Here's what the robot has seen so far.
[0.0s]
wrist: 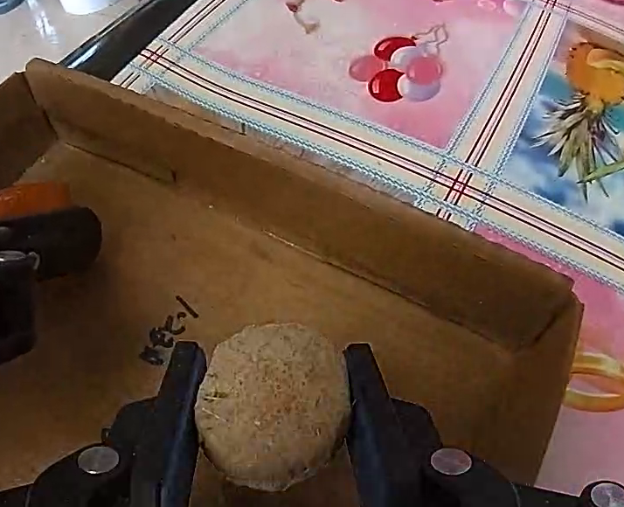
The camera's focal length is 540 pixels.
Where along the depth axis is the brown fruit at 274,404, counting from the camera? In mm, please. It's about 93 millimeters away.
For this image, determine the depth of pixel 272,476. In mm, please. Around 92 millimeters.
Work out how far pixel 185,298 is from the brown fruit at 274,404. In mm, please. My estimate is 76 millimeters.
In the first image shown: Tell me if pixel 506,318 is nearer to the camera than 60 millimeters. no
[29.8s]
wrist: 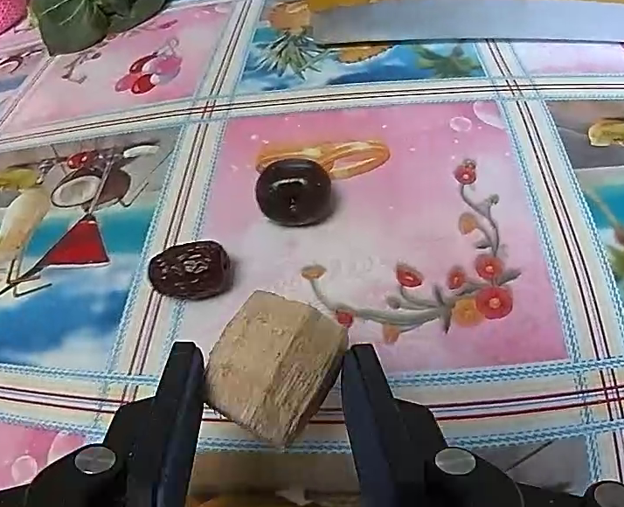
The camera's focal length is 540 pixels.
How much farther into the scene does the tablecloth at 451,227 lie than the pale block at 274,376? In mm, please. That's about 75 millimeters.
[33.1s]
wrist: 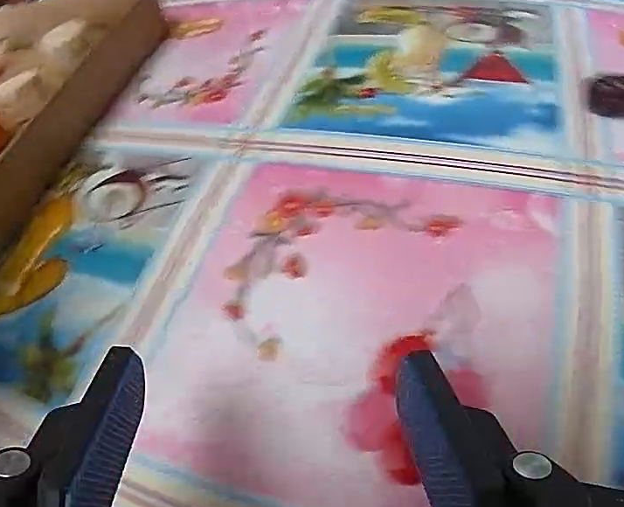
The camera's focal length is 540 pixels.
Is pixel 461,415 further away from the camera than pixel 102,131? no
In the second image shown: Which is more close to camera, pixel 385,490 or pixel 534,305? That would be pixel 385,490.
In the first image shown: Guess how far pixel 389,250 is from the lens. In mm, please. 145 millimeters from the camera.
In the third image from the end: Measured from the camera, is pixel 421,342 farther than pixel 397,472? yes
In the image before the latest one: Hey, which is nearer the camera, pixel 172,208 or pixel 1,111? I'd say pixel 172,208.
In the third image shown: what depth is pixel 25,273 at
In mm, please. 207 millimeters or so.
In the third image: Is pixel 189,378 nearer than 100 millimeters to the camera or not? no
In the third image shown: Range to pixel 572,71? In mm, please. Close to 227 millimeters.
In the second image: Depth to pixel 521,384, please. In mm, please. Close to 144 millimeters.
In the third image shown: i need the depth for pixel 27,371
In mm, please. 175 millimeters from the camera.
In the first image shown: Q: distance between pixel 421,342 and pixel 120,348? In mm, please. roughly 88 millimeters
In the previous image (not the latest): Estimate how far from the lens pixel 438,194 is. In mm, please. It's roughly 195 millimeters from the lens.
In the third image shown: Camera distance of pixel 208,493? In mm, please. The camera is 139 millimeters from pixel 208,493.
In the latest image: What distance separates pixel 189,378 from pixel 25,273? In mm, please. Roughly 99 millimeters.
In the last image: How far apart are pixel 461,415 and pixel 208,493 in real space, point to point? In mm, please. Approximately 82 millimeters.
